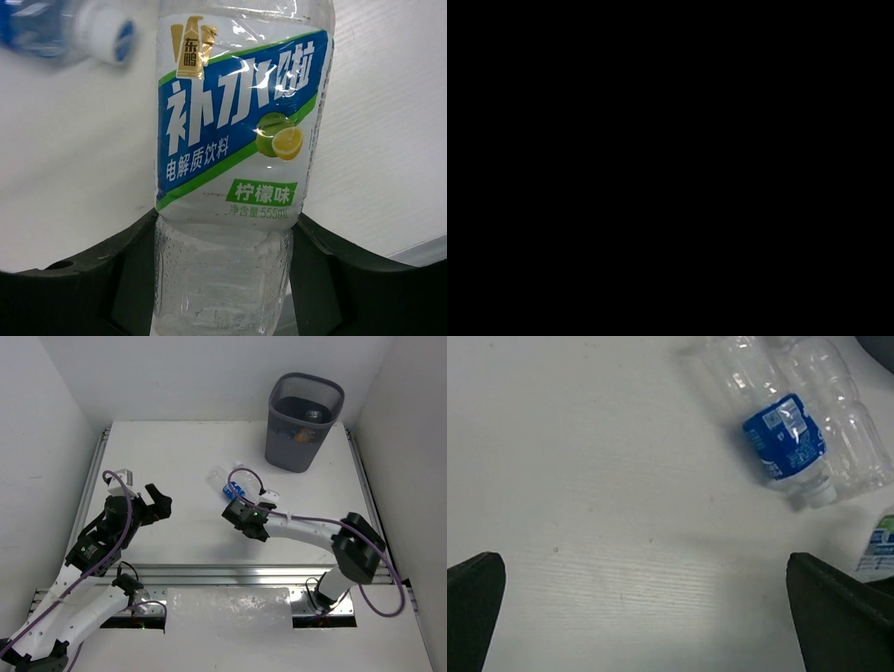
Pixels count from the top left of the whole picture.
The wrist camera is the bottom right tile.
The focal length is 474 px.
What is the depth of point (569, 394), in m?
0.423
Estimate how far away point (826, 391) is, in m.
0.496
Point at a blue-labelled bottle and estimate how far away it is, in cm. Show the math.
Pixel: (782, 442)
Edge pixels: (743, 428), (799, 397)
Span in pixels = sqrt((799 - 743)**2 + (428 - 397)**2) = 64 px
Physical span ~ 6.0 cm
Distance from the camera = focal length * physical span / span in pixels = 474 * 6.0 / 64 = 44.4 cm
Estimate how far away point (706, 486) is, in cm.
45.7
